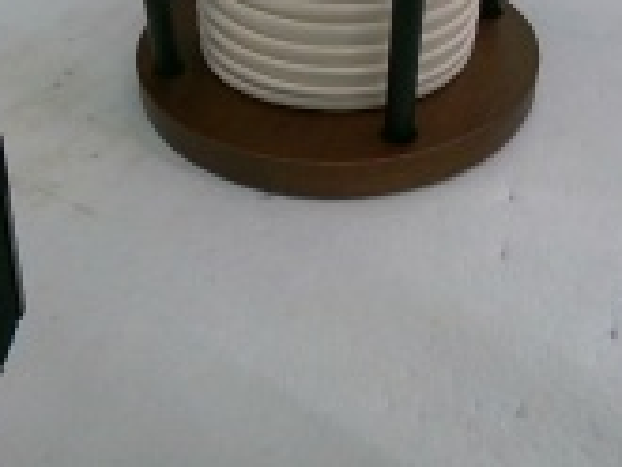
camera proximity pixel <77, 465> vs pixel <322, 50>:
pixel <77, 465>
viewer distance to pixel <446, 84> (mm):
204
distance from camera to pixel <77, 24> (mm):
251
